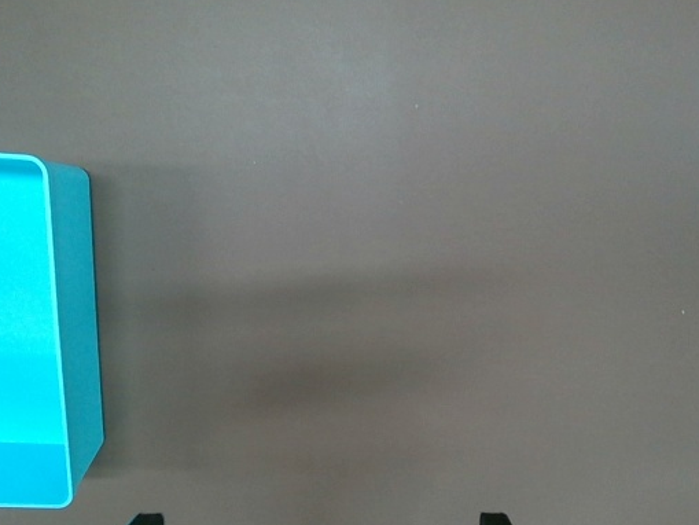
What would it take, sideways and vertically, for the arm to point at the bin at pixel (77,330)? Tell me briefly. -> You'd go 24.8 cm to the left and 2.5 cm up.
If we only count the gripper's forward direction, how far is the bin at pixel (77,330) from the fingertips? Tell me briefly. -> Close to 32.6 cm.
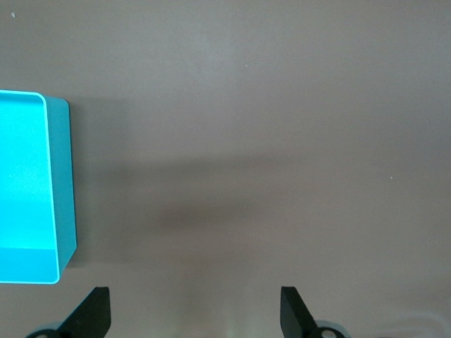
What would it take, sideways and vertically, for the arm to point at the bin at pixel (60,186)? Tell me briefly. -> You'd go 24.8 cm to the left and 2.6 cm up.
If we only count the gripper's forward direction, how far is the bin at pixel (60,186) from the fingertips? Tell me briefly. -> Close to 32.2 cm.
